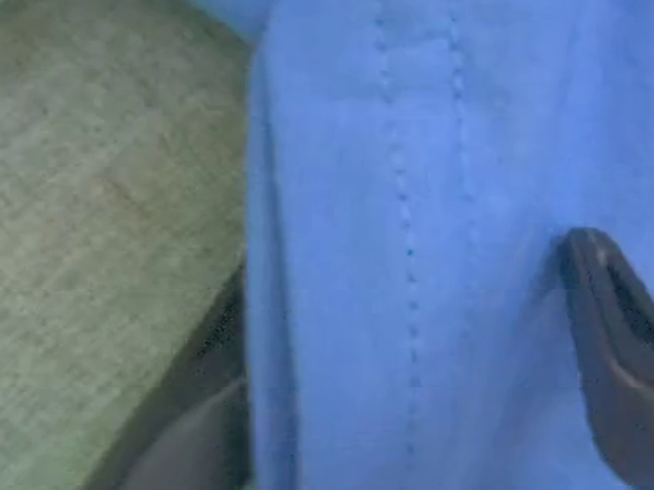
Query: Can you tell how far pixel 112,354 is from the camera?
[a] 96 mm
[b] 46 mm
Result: [a]
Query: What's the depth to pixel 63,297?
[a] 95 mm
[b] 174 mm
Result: [a]
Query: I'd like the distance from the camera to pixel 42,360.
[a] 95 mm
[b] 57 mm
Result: [a]
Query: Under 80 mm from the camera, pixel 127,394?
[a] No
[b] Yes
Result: [a]
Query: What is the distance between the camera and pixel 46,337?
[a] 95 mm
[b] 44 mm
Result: [a]
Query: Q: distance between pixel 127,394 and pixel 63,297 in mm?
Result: 14 mm.
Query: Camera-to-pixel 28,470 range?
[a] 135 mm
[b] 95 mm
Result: [b]
